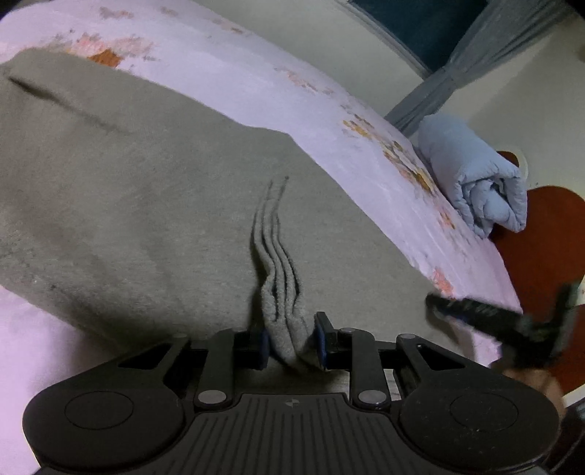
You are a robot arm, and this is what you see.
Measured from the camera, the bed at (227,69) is 0.38 meters away.
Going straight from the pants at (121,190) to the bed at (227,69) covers 0.38 meters.
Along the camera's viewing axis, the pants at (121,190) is 0.13 meters out.
